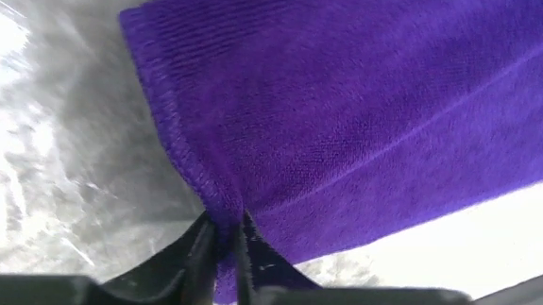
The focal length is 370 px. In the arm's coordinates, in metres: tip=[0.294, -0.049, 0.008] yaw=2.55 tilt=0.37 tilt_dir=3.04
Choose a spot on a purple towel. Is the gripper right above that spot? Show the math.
Purple towel: pixel (348, 93)
Going straight down, the gripper lands at: (224, 215)
Offset right in the image ≈ 0.044 m
Offset up in the image ≈ 0.049 m
Image right, in the arm's axes = (cos(yaw), sin(yaw)) = (cos(2.55), sin(2.55)) = (-0.830, 0.558)
Image up, in the arm's axes = (-sin(yaw), cos(yaw)) = (-0.558, -0.830)
Move = offset right * image right + offset up * image up = 0.044 * (-0.830, 0.558) + 0.049 * (-0.558, -0.830) = (-0.064, -0.016) m
Target = tip + move = (0.294, -0.049) + (-0.064, -0.016) = (0.230, -0.065) m
Length of the move = sqrt((-0.064)^2 + (-0.016)^2) = 0.066 m
Lined up (within 0.02 m)? 0.066 >= 0.02, so no
